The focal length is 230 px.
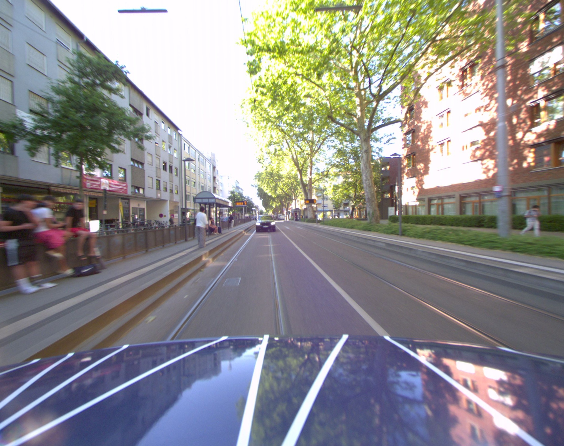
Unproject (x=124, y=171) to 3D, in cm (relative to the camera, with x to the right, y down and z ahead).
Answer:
(-1622, -524, 2277)

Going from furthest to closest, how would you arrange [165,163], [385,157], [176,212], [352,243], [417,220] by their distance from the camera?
[385,157]
[176,212]
[165,163]
[417,220]
[352,243]

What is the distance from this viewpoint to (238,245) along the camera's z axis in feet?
43.0

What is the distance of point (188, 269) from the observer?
6161mm

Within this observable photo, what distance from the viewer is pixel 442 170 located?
26313mm

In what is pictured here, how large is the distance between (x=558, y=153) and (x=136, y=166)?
34.2 metres

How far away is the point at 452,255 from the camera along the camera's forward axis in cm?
801

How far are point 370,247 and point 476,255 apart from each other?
3.99m

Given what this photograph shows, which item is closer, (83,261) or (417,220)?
(83,261)

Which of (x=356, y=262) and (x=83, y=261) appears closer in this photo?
(x=83, y=261)

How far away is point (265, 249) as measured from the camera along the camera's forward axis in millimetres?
11674

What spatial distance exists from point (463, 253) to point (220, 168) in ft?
212

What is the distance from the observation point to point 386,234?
15.1m

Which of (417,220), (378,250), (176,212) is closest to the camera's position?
(378,250)

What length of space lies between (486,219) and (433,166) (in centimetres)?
1007

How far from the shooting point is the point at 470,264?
6553mm

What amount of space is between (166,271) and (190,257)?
2.11m

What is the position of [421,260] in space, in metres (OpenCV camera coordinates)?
(4.44, 1.21, 7.92)

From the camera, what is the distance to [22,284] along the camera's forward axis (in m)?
3.90

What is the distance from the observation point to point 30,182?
441 inches

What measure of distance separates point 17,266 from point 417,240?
13.8 m

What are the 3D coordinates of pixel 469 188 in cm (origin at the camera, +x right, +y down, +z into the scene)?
(1745, -326, 2319)

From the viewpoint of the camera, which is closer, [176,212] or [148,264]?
[148,264]
